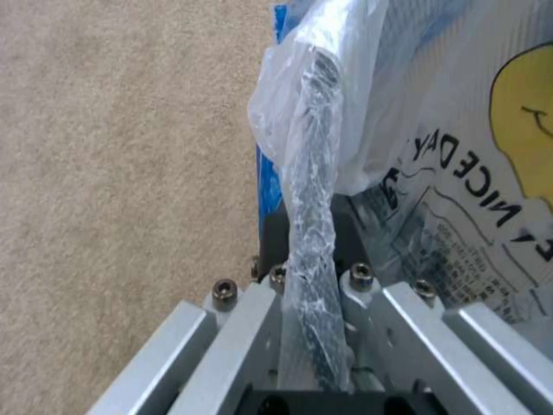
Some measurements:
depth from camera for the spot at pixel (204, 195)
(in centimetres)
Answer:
It's roughly 35.0cm from the lens.
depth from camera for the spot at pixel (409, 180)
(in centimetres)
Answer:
It's roughly 22.8cm from the lens.
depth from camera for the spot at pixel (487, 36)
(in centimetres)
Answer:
It's roughly 16.4cm from the lens.
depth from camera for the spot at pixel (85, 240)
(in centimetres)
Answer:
It's roughly 34.7cm from the lens.
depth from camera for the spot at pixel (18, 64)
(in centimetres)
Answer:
It's roughly 40.5cm from the lens.
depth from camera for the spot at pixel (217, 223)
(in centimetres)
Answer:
It's roughly 34.0cm from the lens.
